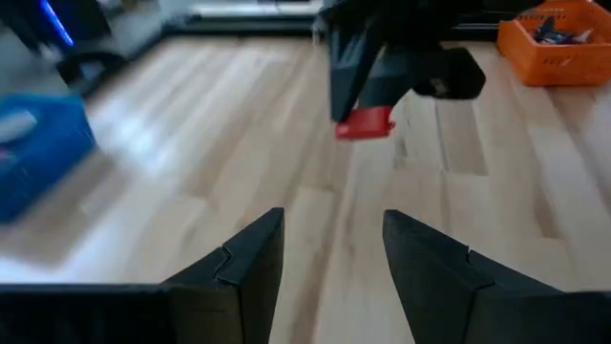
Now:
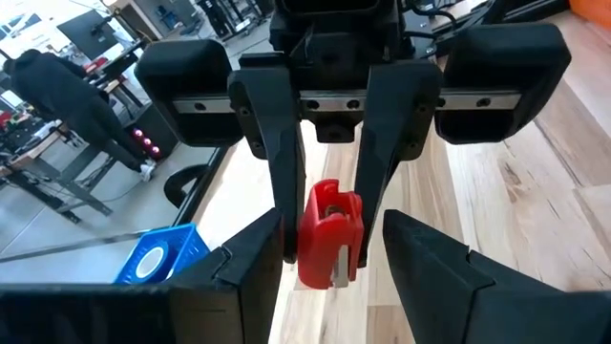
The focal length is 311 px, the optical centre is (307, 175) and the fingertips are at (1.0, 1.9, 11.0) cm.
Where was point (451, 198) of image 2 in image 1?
[347, 156]
